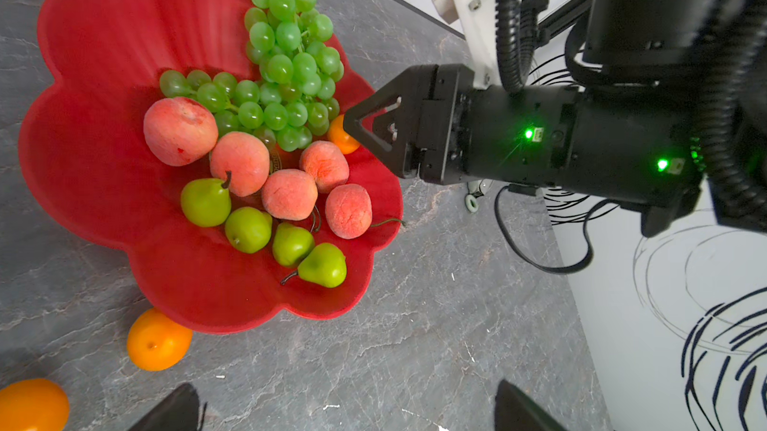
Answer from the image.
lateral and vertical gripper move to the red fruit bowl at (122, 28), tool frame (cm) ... left: 14.3; up: 9.6
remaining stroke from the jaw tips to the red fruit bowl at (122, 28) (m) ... 0.167
